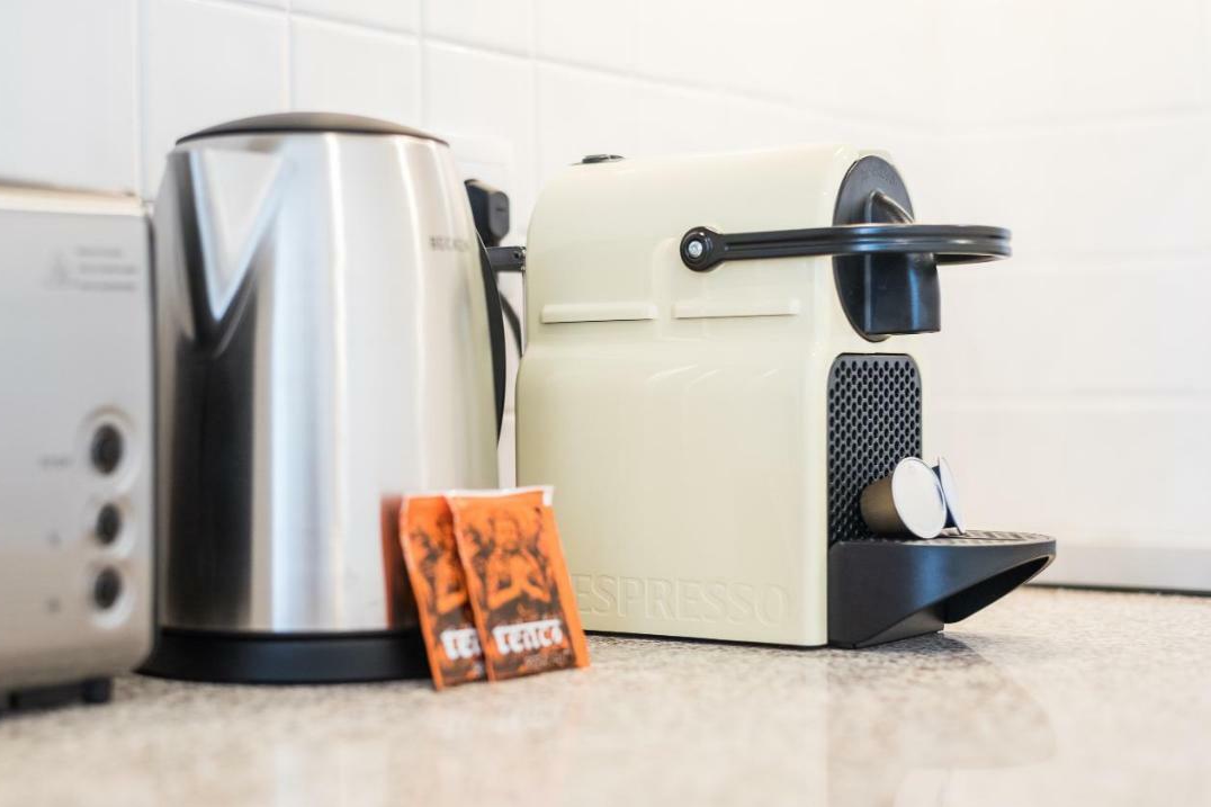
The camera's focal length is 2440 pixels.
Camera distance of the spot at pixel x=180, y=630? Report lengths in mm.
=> Its depth is about 1046mm.
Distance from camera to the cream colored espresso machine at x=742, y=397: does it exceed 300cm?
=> nope
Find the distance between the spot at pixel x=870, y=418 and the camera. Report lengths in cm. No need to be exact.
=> 116cm from the camera.
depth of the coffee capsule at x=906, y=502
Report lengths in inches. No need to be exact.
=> It's roughly 45in from the lens.
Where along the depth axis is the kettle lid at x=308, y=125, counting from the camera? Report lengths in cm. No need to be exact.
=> 104cm or so.
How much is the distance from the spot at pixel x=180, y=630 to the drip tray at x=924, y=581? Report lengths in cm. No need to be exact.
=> 34cm or so.
